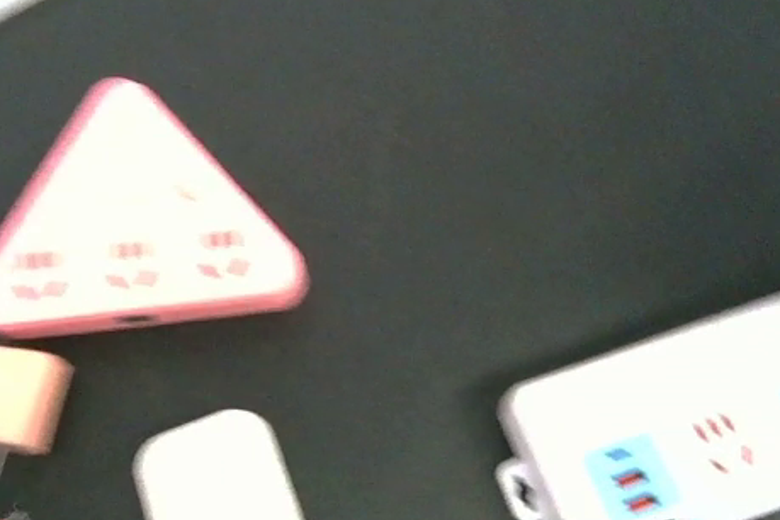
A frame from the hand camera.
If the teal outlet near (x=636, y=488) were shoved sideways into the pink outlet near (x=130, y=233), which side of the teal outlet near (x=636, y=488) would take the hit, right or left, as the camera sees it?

left

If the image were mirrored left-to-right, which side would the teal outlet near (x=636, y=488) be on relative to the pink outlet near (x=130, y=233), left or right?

left

